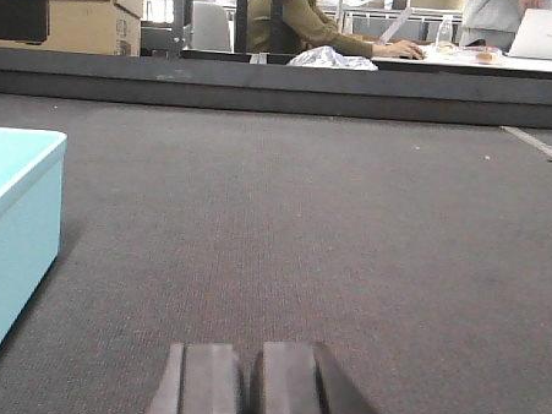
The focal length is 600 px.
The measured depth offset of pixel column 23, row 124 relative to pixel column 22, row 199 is 48.6 cm.
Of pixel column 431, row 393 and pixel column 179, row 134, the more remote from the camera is pixel column 179, row 134.
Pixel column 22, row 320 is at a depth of 39.9 cm.
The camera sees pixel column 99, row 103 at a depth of 103.7 cm.
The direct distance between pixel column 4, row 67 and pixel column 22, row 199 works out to 74.8 cm.
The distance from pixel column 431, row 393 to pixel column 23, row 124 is 71.3 cm.
